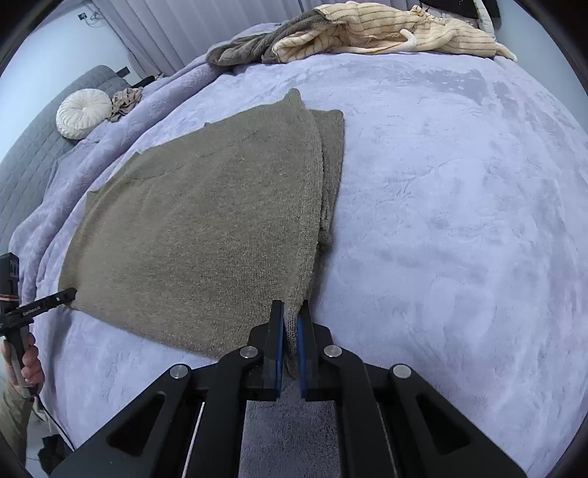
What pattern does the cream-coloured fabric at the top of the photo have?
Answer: Thin dark stripes
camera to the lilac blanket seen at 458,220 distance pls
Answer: 0.121 m
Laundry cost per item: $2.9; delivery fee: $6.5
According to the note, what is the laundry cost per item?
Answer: The laundry cost per item is $2.9.
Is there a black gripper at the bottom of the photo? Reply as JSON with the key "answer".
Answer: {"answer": "yes"}
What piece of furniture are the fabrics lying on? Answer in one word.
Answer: Bed
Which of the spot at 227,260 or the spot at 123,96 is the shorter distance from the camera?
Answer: the spot at 227,260
